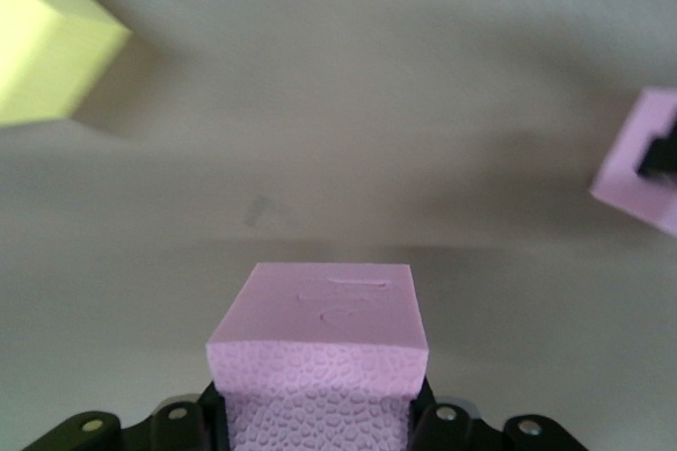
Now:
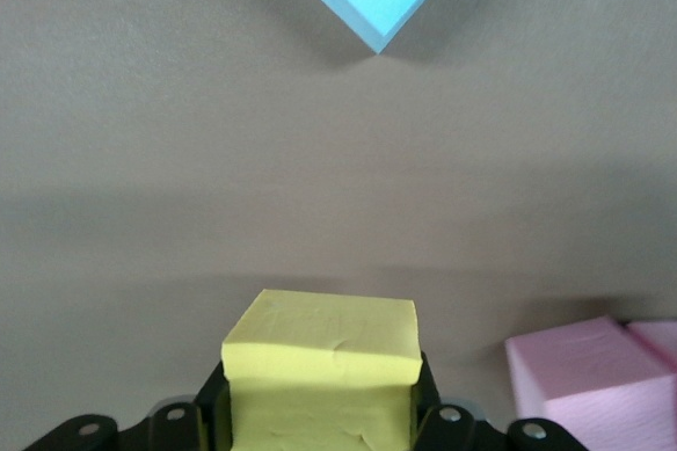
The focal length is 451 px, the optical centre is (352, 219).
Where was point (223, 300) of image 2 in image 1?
[181, 134]
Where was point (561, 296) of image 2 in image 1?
[538, 167]
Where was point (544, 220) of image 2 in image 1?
[530, 80]
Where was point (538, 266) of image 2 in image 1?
[518, 131]
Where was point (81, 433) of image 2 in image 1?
on the gripper
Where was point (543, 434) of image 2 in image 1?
on the gripper
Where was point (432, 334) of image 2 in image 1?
[401, 195]
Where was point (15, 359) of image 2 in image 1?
out of view
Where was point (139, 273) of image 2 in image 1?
[90, 92]
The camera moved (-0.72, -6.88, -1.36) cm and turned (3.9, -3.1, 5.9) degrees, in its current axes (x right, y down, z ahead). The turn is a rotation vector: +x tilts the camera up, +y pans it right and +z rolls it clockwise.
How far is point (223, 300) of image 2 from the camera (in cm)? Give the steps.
Same point in image 1: (181, 134)
Lens distortion: small
With the camera's turn undone = (181, 134) rotated by (-3.9, 3.1, -5.9) degrees = (204, 183)
Disparity in y = 183 - 300 = -117 px
Pixels from centre = 183 - 219 = -36 px
Depth = (focal length · move down - pixels from centre · move ahead) / disparity = (451 · (-6.88) - (-36) · (-1.36)) / (-117) = (-3102.88 - 48.96) / (-117) = -3151.84 / (-117) = 26.9 cm
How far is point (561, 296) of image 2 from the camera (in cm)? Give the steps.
Same point in image 1: (538, 167)
Lens distortion: small
With the camera's turn undone = (538, 167) rotated by (-3.9, 3.1, -5.9) degrees = (561, 177)
Disparity in y = 177 - 296 = -119 px
Pixels from centre = 177 - 219 = -42 px
Depth = (focal length · move down - pixels from centre · move ahead) / disparity = (451 · (-6.88) - (-42) · (-1.36)) / (-119) = (-3102.88 - 57.12) / (-119) = -3160 / (-119) = 26.6 cm
